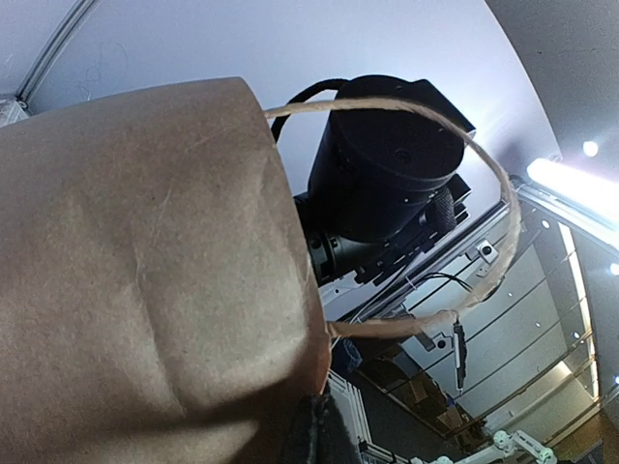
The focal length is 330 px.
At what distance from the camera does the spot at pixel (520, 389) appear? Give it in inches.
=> Approx. 133.1in.
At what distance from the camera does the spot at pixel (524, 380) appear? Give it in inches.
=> Approx. 130.3in.
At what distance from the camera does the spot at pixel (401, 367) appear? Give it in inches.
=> Approx. 122.1in.
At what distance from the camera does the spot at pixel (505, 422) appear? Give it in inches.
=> Approx. 143.3in.
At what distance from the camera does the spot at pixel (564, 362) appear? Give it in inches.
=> Approx. 128.6in.
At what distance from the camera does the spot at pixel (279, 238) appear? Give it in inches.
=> Approx. 3.5in.
